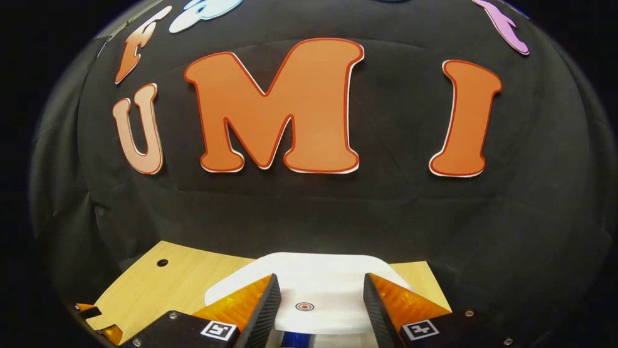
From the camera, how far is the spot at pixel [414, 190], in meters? ~0.389 m
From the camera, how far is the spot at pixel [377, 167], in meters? ~0.375 m
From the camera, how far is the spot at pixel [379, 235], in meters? ~0.464 m
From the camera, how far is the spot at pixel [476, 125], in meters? ~0.289 m
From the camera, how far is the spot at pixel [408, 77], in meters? ~0.282 m
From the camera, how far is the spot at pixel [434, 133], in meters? ~0.323 m
